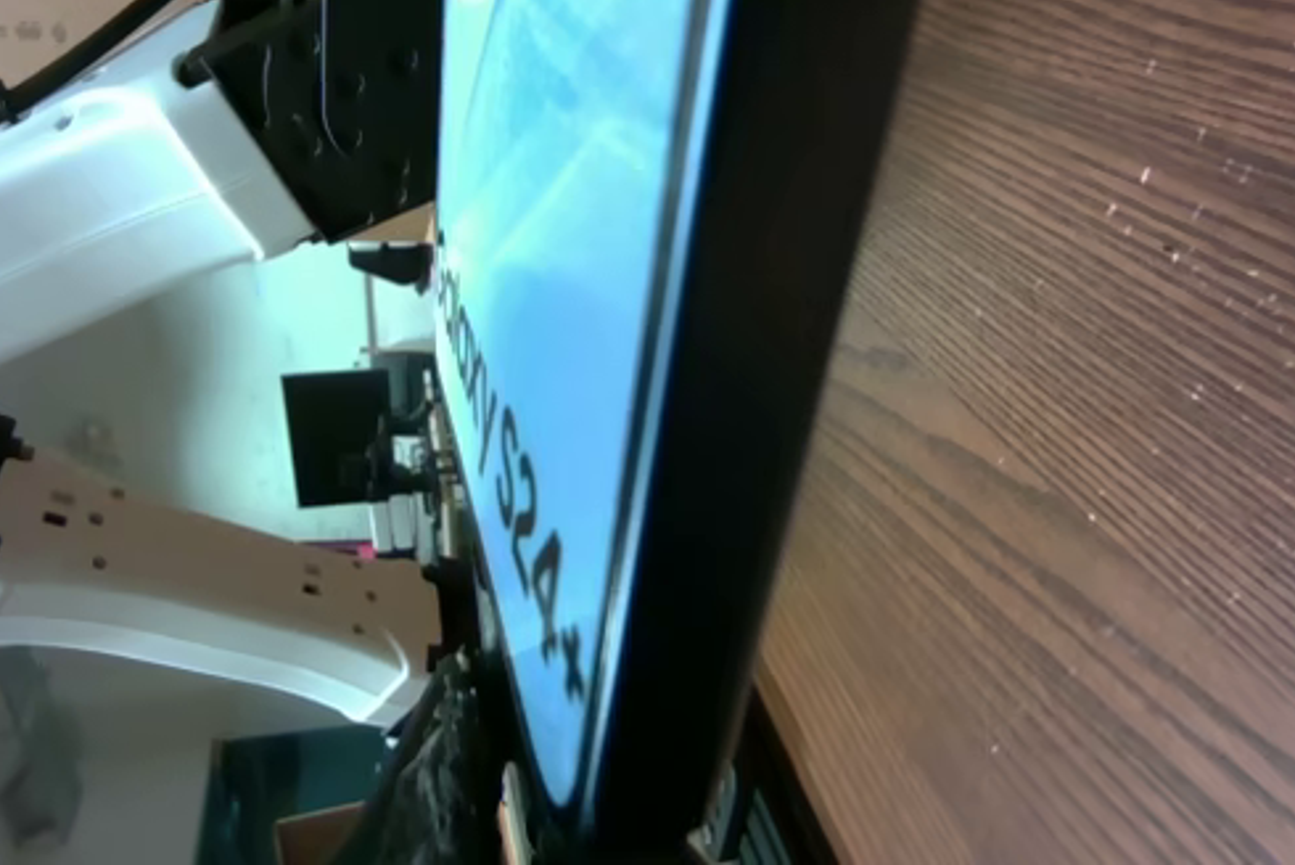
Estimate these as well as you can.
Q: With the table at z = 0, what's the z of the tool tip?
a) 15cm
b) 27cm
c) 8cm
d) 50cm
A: a
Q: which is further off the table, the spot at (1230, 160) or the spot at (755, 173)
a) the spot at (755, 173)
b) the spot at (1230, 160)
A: a
